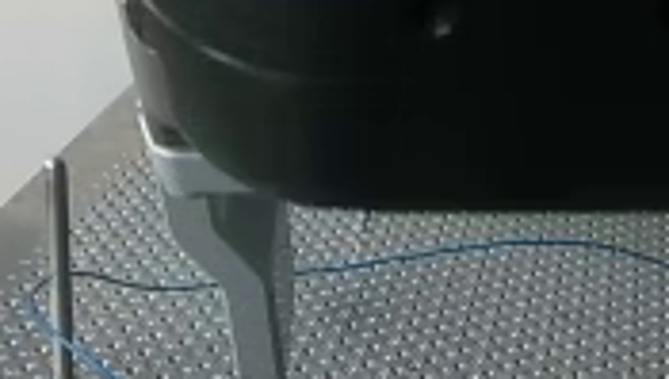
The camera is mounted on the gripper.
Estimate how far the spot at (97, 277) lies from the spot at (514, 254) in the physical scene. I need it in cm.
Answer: roughly 32 cm
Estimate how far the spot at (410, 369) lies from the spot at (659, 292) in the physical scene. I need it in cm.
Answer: roughly 24 cm
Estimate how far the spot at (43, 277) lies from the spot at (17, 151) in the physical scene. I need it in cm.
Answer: roughly 101 cm
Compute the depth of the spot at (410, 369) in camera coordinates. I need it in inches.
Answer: roughly 30 in
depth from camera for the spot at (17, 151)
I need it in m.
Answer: roughly 1.79 m
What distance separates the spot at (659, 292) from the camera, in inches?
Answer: roughly 35 in
